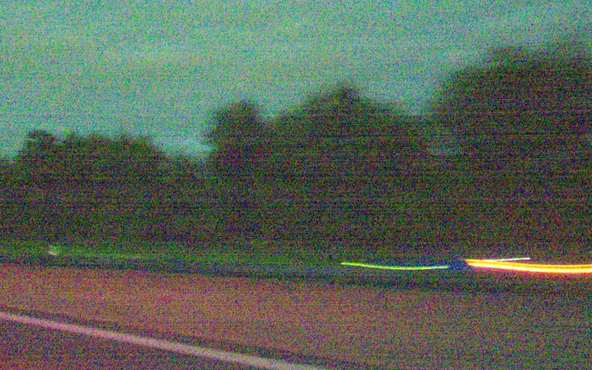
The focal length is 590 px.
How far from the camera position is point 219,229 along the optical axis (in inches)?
1571

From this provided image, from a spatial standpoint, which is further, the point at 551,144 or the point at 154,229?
the point at 154,229

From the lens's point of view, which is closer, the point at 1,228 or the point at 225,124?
the point at 225,124

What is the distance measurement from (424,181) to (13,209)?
4266 cm

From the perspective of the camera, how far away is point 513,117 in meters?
30.5

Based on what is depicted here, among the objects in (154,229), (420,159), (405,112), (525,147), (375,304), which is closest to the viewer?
(375,304)

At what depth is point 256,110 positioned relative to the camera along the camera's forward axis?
1558 inches

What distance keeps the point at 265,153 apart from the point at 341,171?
6408 mm

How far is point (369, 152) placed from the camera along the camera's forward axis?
111 feet

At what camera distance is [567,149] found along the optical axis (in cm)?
2922

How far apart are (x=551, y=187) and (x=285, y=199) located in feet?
50.0

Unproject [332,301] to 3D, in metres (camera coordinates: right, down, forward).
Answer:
(0.40, 1.26, 6.53)

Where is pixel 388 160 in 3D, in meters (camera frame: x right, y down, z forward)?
(5.21, -1.31, 34.23)

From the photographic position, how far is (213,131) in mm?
40704

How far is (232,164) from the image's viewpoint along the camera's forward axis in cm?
3941

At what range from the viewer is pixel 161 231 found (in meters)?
43.5

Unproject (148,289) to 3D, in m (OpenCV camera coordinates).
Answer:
(-2.15, 1.47, 8.33)

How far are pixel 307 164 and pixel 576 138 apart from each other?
14.1 m

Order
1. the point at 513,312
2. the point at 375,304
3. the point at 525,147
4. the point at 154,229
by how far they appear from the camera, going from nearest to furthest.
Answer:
the point at 513,312 < the point at 375,304 < the point at 525,147 < the point at 154,229

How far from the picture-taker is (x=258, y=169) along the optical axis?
38616 millimetres

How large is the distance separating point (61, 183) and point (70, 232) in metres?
4.30

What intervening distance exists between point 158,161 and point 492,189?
2488 centimetres

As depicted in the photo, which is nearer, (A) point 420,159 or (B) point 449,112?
(B) point 449,112
